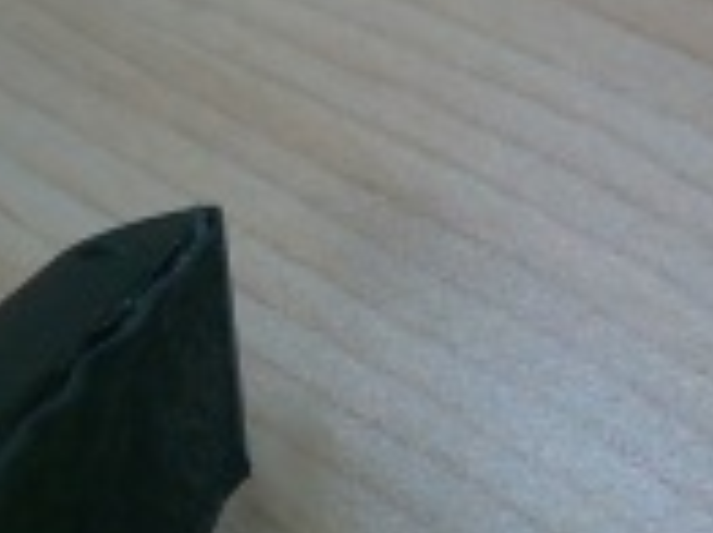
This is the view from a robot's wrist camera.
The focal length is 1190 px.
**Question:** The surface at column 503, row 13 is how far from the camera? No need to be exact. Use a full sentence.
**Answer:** The depth of the surface at column 503, row 13 is 5 in.

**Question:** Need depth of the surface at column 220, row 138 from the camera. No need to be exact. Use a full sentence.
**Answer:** From where the picture was taken, the surface at column 220, row 138 is about 5 in away.

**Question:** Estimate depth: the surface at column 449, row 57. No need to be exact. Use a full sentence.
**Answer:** Along the camera's viewing axis, the surface at column 449, row 57 is 5 in out.

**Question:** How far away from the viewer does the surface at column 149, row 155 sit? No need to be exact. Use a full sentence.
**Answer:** Seen from the camera, the surface at column 149, row 155 lies at a depth of 5 in.

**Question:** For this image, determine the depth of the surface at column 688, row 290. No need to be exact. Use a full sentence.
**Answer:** The surface at column 688, row 290 is at a depth of 5 in.

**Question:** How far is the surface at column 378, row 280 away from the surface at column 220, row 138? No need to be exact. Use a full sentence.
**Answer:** A straight line from the surface at column 378, row 280 to the surface at column 220, row 138 would be 1 in long.

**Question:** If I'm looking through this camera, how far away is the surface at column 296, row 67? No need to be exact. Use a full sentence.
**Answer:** Seen from the camera, the surface at column 296, row 67 lies at a depth of 5 in.

